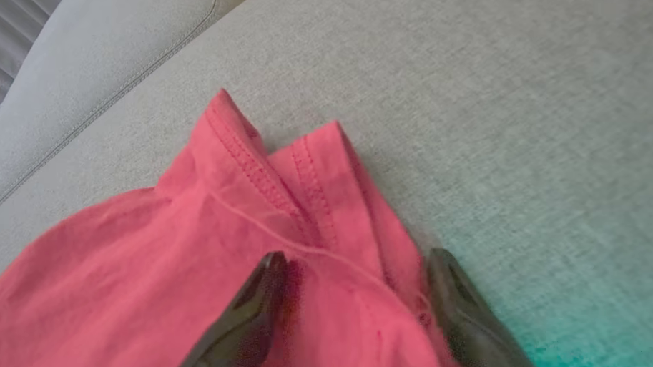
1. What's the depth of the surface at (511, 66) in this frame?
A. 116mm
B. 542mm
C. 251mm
A
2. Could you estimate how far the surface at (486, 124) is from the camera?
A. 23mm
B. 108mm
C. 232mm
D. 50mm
B
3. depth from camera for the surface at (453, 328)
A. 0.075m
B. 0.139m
A
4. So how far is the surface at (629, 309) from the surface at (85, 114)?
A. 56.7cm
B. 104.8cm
A
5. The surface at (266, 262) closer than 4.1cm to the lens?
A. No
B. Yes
A
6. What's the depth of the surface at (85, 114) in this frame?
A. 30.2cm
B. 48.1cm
B
